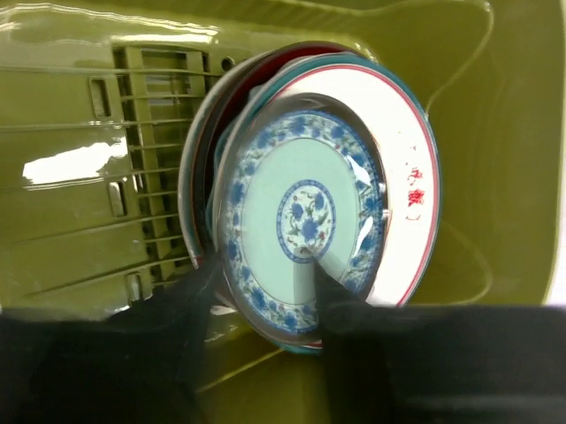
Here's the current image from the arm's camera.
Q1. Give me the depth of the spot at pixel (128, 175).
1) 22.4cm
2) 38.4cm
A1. 1

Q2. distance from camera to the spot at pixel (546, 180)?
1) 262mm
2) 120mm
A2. 1

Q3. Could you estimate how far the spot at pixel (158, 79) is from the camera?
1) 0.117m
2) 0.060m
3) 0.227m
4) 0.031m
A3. 3

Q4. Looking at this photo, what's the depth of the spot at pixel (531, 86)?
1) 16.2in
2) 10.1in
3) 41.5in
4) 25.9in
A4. 2

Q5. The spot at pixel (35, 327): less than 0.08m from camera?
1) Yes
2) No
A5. 1

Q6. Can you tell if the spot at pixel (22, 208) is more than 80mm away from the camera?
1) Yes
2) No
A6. 1

